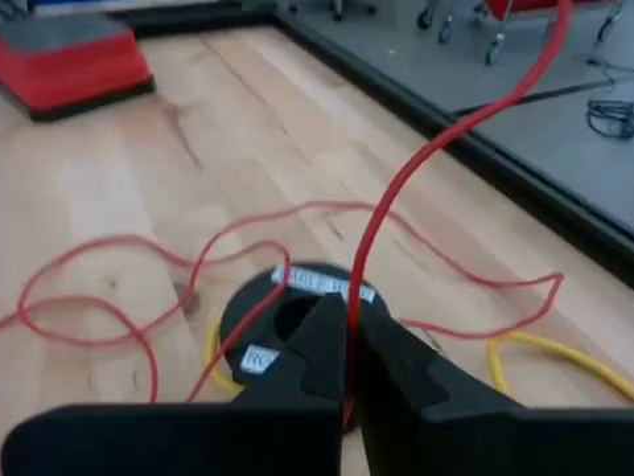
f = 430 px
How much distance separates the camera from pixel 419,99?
372 millimetres
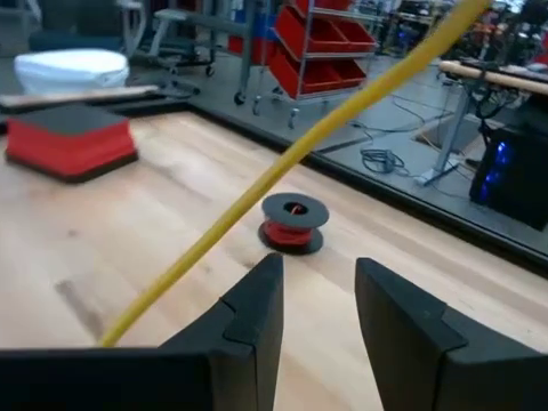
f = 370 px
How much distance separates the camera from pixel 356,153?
2765 millimetres
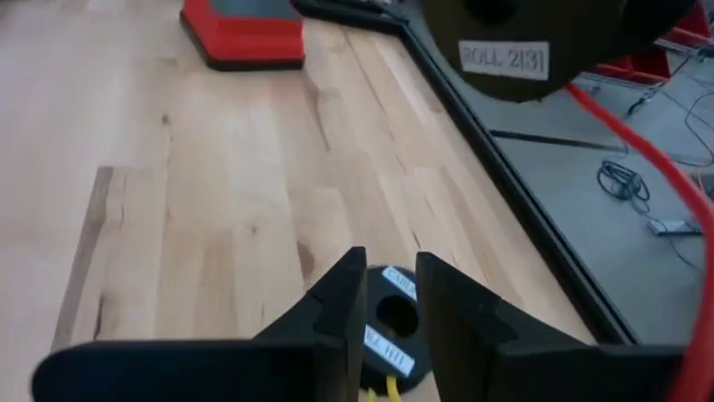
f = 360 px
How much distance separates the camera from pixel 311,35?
493 millimetres
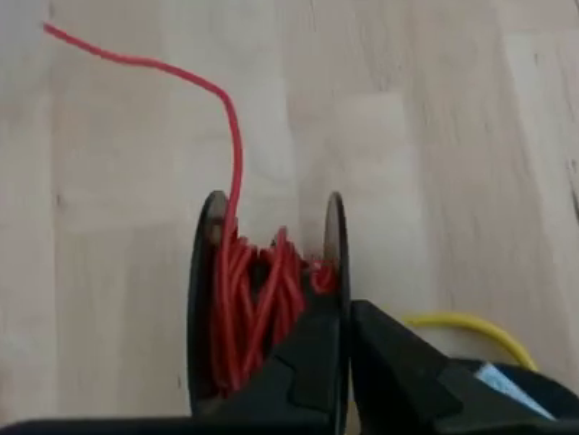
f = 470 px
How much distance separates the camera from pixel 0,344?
157 millimetres
